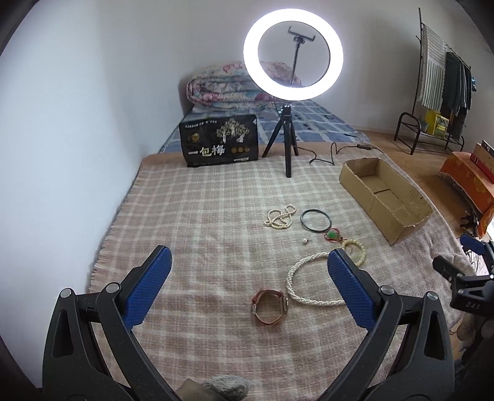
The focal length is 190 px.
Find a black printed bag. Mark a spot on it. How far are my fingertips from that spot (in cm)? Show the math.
Where the fingertips would meet: at (247, 244), depth ≈ 13.1 cm
Black printed bag: at (220, 145), depth ≈ 55.9 cm
Ahead = object depth − fingertip depth = 55.9 − 13.1 = 42.8 cm
Right of the fingertips ≈ -8.2 cm
Down from the fingertips ≈ -18.4 cm
Distance = √(ahead² + right² + down²) = √(42.8² + (-8.2)² + (-18.4)²) = 47.3 cm
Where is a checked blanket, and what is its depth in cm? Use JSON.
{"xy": [201, 222], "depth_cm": 40.3}
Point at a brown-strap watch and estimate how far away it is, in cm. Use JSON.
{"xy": [269, 306], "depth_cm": 26.5}
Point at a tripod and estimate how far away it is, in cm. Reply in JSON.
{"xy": [289, 154], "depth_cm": 52.8}
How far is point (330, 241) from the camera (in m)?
0.354
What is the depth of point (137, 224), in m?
0.394
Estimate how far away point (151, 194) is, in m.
0.485
